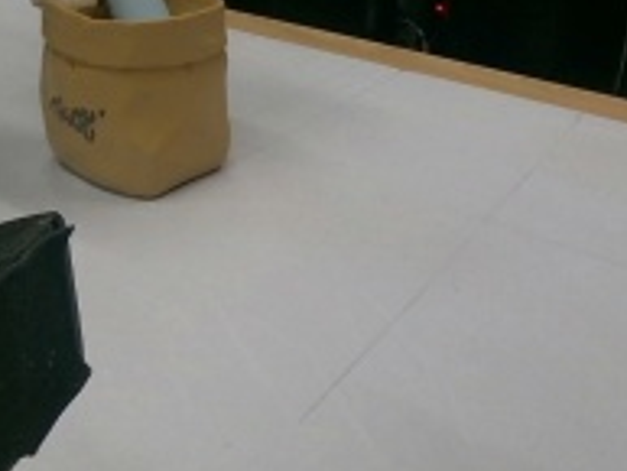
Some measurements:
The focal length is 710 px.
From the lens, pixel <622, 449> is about 19.0 centimetres away.
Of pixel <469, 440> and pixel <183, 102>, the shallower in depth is pixel <469, 440>.
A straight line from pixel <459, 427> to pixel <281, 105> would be 25.0 centimetres long.
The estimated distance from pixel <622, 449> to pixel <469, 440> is 4.2 centimetres.
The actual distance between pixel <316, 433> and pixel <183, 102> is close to 15.4 centimetres.
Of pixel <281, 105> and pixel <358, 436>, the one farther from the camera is pixel <281, 105>.
